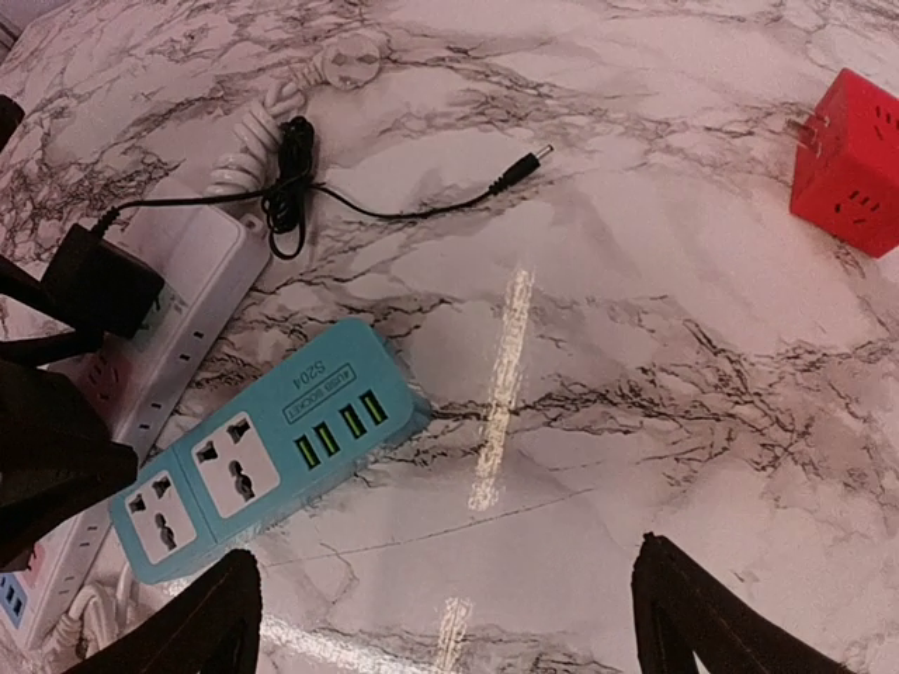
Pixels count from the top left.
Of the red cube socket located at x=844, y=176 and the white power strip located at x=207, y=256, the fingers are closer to the white power strip.
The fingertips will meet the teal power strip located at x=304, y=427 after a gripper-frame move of 5.2 cm left, 2.2 cm down and 8.3 cm forward.
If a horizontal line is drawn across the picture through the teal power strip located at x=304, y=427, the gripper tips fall below it.
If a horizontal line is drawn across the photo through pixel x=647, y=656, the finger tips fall above it.
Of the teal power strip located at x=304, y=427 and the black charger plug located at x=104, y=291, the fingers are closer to the teal power strip.
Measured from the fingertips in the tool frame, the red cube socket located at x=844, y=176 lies 17.3 cm right, 8.3 cm up and 10.0 cm forward.
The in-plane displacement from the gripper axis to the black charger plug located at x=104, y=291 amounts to 14.7 cm left and 2.6 cm up.
